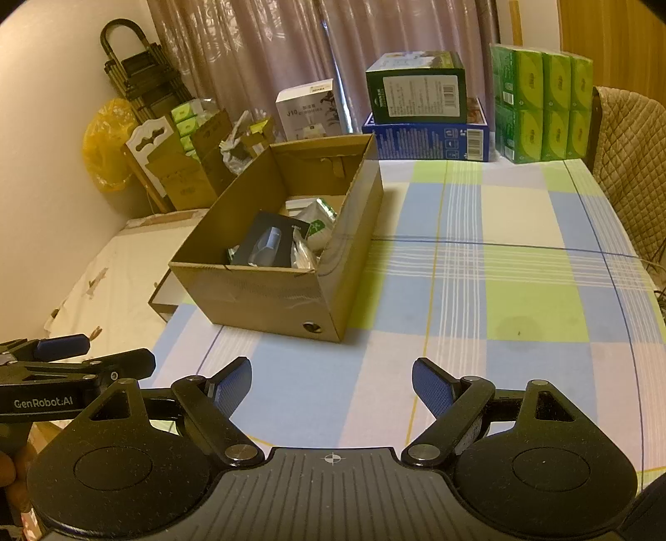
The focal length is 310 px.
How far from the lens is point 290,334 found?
1.328 feet

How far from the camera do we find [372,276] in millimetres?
455

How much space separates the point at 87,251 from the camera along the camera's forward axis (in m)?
1.294

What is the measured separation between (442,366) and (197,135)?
1.271 metres

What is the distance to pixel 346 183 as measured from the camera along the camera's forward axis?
1.913 feet

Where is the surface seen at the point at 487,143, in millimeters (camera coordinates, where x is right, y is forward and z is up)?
(332, 555, 308)

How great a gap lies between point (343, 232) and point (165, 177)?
121.9cm

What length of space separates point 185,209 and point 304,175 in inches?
39.07

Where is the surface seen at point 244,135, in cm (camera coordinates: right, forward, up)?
(-37.4, 118.5, 65.0)

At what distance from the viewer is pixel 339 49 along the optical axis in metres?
1.247

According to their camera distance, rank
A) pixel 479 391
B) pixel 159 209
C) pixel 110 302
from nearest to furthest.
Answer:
pixel 479 391 < pixel 110 302 < pixel 159 209

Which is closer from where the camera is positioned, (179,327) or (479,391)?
(479,391)

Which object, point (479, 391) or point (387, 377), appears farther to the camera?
point (387, 377)

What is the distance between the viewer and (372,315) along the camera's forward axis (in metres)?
0.409

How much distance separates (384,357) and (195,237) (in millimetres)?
303

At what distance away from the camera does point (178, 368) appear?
1.360 ft

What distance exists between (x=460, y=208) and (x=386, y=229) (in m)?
0.143

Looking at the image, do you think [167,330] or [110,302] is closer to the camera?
[167,330]

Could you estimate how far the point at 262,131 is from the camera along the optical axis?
3.734ft

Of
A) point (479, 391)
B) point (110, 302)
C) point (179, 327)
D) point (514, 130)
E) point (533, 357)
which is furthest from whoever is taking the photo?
point (110, 302)

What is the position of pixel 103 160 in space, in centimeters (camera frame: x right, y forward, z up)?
(-114.6, 115.0, 63.5)

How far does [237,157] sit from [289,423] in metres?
1.203

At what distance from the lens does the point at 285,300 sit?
0.344 meters
